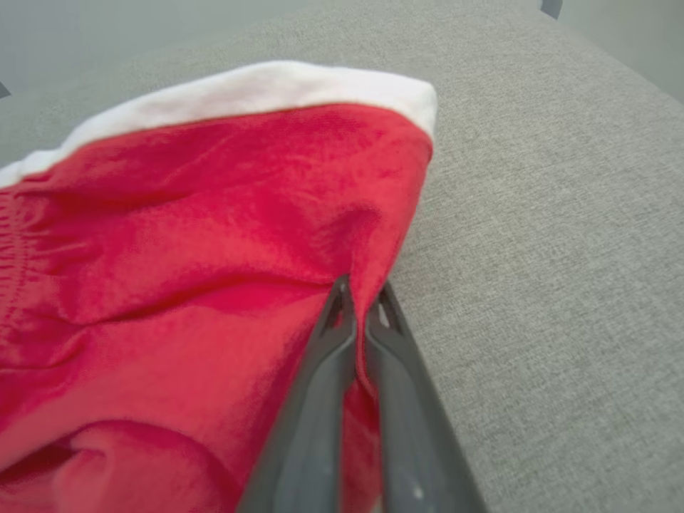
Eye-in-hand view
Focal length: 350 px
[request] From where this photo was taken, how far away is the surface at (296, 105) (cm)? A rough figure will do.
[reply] Around 11 centimeters.
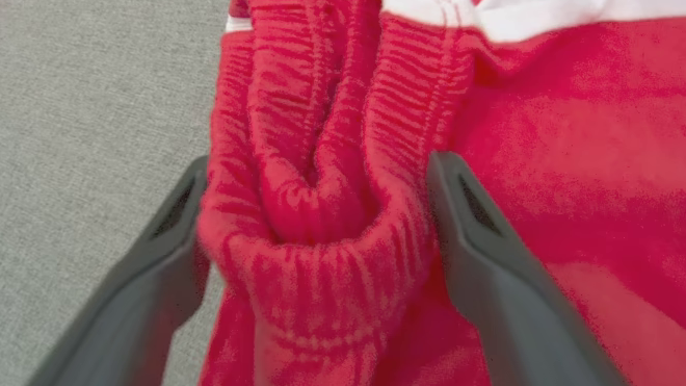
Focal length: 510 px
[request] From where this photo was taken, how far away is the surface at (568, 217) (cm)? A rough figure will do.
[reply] Around 12 centimeters.
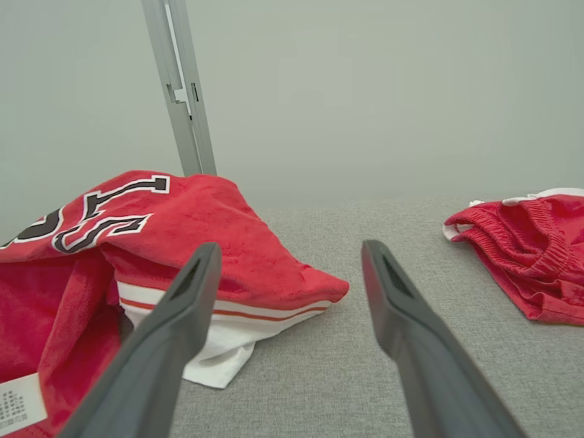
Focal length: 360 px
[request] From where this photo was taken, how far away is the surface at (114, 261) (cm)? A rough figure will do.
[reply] Around 22 centimeters.
